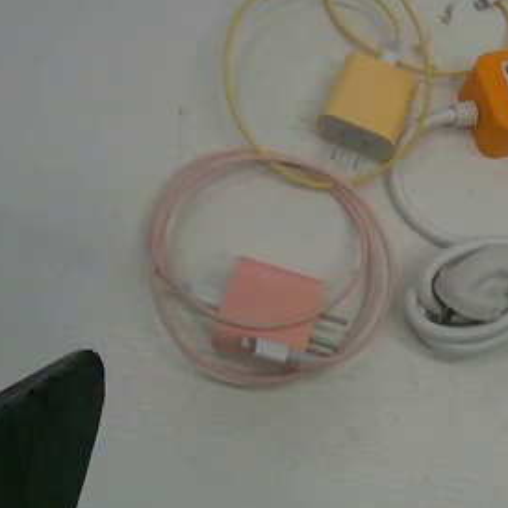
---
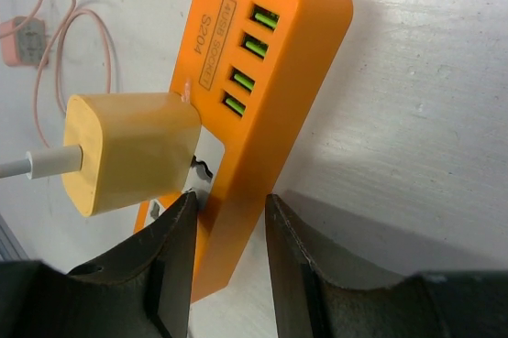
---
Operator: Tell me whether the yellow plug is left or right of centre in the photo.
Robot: Left.
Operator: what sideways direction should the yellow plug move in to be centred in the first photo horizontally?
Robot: Left.
